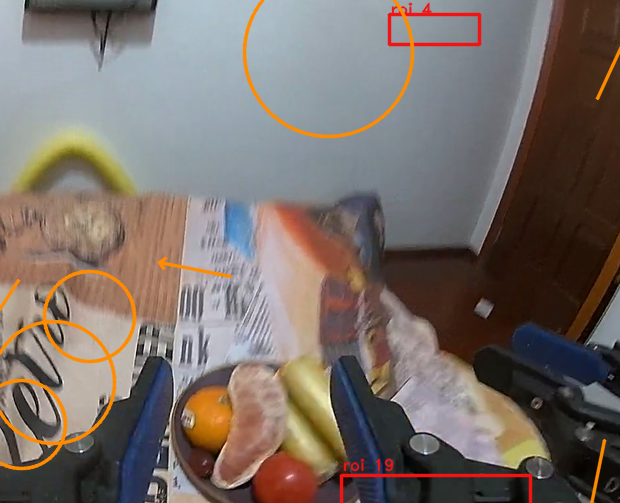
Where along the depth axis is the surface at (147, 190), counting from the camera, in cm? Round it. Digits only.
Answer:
131
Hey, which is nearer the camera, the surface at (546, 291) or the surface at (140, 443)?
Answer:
surface at (140, 443)
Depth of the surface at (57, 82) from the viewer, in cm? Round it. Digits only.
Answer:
98
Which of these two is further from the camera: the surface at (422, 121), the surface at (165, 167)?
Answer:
surface at (422, 121)
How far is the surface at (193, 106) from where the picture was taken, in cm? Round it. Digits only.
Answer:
124
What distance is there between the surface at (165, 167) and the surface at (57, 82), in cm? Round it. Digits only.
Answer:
48
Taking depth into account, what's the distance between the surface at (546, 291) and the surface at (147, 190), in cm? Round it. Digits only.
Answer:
193
